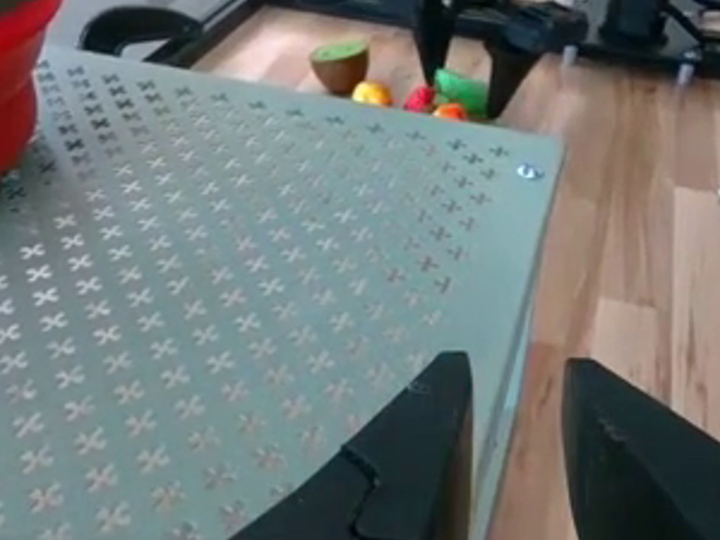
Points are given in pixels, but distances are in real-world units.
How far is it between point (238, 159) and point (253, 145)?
0.010 m

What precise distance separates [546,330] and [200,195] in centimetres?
23.8

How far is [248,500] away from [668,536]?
0.119m

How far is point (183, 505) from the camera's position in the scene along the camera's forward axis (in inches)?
6.67

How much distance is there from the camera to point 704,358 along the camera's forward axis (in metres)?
0.412

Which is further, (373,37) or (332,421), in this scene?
(373,37)

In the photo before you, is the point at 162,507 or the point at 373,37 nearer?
the point at 162,507

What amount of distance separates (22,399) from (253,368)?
0.175 ft

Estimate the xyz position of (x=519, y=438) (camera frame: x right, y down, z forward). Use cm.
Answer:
(7.8, 8.2, 37.2)

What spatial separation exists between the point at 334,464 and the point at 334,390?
123 mm

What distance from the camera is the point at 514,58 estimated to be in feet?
1.814

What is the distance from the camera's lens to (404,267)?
234mm

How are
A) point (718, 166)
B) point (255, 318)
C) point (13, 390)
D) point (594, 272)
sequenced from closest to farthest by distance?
point (13, 390)
point (255, 318)
point (594, 272)
point (718, 166)

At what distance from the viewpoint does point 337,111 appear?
30.5cm

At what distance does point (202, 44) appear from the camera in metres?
0.696

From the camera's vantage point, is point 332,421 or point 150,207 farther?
point 150,207

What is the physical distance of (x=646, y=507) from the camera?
71 millimetres

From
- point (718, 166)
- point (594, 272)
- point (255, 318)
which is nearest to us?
point (255, 318)

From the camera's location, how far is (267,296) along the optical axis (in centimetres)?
22.2

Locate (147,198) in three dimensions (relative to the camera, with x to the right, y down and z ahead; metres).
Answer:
(-0.068, -0.023, 0.260)

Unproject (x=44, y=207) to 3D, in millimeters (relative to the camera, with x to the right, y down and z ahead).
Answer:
(-98, -20, 254)

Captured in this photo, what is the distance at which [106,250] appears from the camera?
23.8 cm

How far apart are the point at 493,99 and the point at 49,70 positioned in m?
0.342
